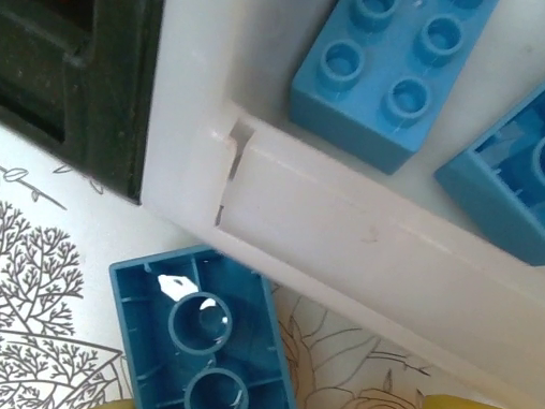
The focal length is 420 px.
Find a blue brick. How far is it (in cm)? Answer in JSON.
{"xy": [376, 77], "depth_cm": 9.1}
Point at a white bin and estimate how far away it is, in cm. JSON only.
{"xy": [373, 244], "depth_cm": 6.4}
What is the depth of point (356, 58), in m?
0.089
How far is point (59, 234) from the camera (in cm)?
10.9
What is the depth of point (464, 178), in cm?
10.0
